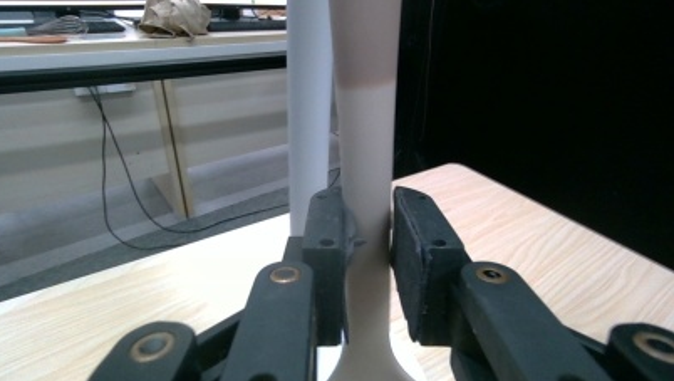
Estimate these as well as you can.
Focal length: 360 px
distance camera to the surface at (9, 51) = 35.6 in
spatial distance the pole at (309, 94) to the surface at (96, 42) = 45.3 in
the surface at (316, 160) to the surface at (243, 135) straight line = 57.2 in
